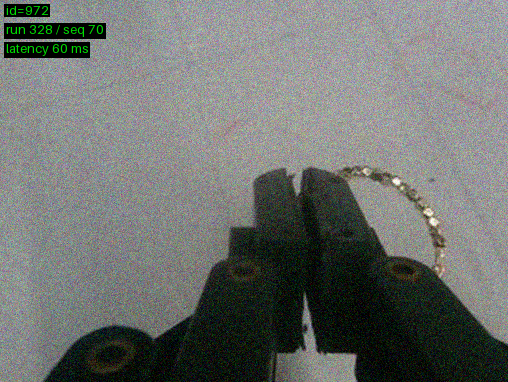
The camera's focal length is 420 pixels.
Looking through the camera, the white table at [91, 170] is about 178 mm away.
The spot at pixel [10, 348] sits 154 mm from the camera.
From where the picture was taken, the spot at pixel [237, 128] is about 179 mm away.
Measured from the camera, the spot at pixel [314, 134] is 175 mm away.
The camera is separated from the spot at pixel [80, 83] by 196 mm.
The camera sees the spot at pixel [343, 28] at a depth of 195 mm.
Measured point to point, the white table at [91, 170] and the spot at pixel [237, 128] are 65 mm apart.
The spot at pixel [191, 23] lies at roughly 203 mm from the camera.
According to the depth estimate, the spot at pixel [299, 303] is 79 mm from the camera.
